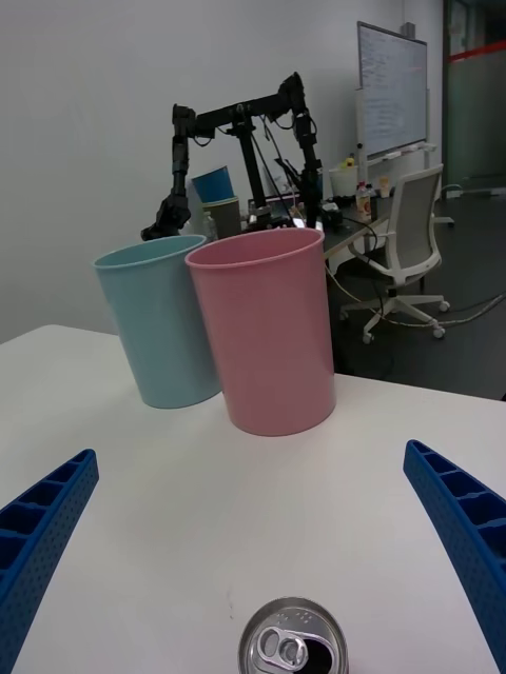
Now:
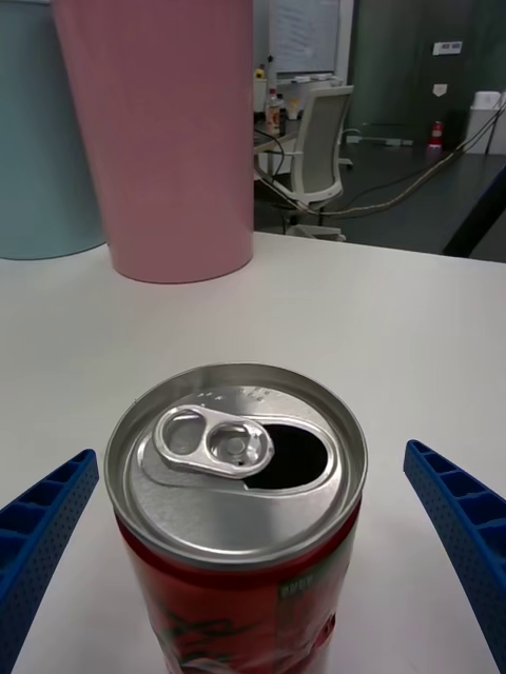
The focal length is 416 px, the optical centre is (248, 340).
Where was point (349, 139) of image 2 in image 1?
[449, 194]
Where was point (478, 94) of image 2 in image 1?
out of view
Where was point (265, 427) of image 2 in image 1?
[305, 641]
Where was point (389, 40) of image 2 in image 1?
[484, 97]
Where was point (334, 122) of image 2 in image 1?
[426, 199]
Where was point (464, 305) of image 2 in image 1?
out of view
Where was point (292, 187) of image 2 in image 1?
[388, 265]
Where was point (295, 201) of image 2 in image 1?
[392, 278]
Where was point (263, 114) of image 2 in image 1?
[355, 199]
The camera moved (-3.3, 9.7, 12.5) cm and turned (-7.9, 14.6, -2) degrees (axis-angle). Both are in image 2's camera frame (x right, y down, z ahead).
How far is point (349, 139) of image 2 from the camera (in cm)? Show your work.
Match in image 1: (449, 194)
Lens distortion: small
Corrected for the turn = (449, 194) rotated by (7.9, -14.6, 2) degrees = (343, 147)
Parallax in y = 147 - 139 = 8 px, too small to triangulate
Depth ≈ 647.2 cm
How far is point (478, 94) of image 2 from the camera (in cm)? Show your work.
Match in image 1: out of view, so can't triangulate
Depth ≈ 521.6 cm
